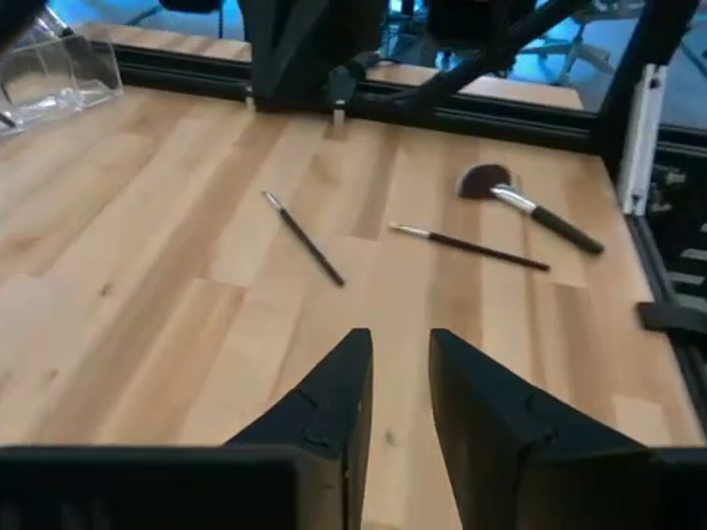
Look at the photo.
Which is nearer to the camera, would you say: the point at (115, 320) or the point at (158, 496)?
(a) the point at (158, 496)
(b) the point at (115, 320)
(a) the point at (158, 496)
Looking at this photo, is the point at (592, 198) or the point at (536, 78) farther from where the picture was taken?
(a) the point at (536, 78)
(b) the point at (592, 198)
(a) the point at (536, 78)
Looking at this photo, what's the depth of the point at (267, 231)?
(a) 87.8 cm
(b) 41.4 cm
(b) 41.4 cm
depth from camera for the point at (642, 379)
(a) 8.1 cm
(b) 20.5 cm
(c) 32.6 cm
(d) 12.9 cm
(c) 32.6 cm
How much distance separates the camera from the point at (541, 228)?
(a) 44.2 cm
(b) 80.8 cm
(a) 44.2 cm
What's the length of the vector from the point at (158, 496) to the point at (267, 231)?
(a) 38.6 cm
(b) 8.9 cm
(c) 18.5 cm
(a) 38.6 cm
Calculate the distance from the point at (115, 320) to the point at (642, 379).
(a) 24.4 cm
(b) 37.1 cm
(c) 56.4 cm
(b) 37.1 cm
